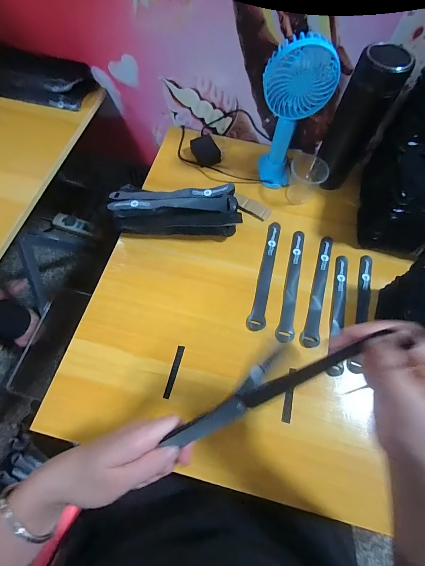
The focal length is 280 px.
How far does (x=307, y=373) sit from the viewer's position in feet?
0.716

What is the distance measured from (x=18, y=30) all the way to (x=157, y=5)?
0.408 metres

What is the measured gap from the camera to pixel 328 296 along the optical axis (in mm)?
456

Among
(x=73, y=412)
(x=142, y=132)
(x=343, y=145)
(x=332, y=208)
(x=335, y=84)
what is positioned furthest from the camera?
(x=142, y=132)

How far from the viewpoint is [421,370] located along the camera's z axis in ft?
0.638

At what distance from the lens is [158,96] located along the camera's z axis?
63.5 cm

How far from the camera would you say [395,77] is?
399mm

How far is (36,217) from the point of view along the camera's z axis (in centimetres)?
107.2

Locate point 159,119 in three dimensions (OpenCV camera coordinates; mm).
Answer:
(-128, -394, 678)

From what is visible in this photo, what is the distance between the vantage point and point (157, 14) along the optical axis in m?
0.508

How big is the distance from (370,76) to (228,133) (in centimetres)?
31.2

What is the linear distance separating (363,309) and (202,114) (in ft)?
1.738

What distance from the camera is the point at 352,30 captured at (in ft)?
1.483

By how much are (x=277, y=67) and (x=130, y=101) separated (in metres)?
0.397

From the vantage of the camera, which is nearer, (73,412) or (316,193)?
(73,412)

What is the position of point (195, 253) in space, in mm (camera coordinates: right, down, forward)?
(-29, -50, 482)

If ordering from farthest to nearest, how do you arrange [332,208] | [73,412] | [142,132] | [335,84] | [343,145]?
[142,132], [332,208], [343,145], [335,84], [73,412]

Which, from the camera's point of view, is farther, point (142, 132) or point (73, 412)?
point (142, 132)

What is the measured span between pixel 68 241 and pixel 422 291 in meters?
1.092

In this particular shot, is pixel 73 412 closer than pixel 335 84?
Yes

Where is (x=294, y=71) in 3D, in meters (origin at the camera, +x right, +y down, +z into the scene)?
(0.122, -0.316, 0.420)

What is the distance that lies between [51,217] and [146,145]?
23.05 inches

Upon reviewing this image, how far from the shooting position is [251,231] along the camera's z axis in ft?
1.661
